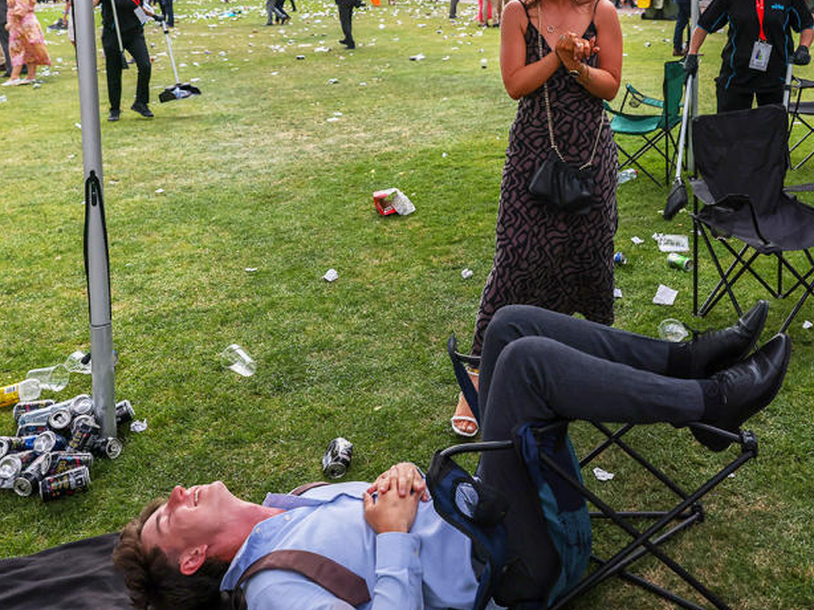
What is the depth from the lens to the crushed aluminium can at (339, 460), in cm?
315.8
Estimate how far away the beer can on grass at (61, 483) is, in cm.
301.6
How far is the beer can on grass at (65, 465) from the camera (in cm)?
309.0
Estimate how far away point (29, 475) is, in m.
3.062
